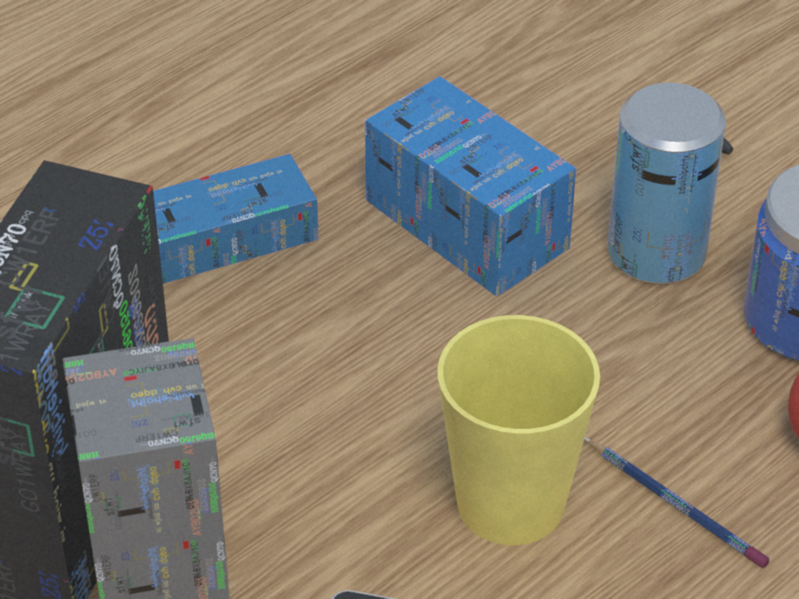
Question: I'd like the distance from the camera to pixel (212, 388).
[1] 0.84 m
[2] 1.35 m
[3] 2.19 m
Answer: 2

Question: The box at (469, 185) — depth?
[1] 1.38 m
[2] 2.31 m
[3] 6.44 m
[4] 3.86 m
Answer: 1

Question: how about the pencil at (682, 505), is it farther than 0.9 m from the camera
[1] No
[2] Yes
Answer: 2

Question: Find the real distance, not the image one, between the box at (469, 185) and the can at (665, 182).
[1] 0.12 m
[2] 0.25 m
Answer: 1

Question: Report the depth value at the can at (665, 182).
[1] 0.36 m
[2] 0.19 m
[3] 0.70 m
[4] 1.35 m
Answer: 4

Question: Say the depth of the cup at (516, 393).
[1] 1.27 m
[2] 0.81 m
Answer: 1

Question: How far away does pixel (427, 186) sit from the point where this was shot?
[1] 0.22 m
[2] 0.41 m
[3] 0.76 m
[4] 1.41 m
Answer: 4

